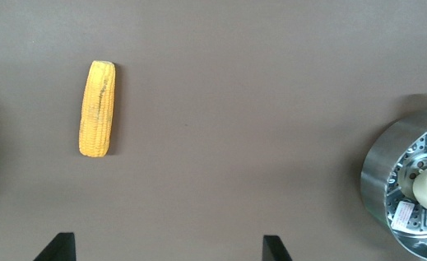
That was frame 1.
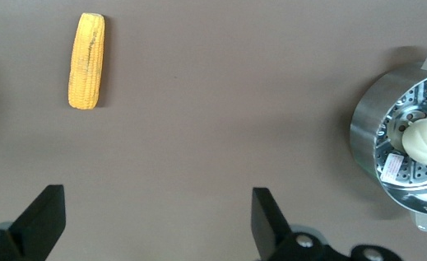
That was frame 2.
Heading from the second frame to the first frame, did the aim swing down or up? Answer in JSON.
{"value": "up"}
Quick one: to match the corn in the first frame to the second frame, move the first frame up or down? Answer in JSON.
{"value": "up"}
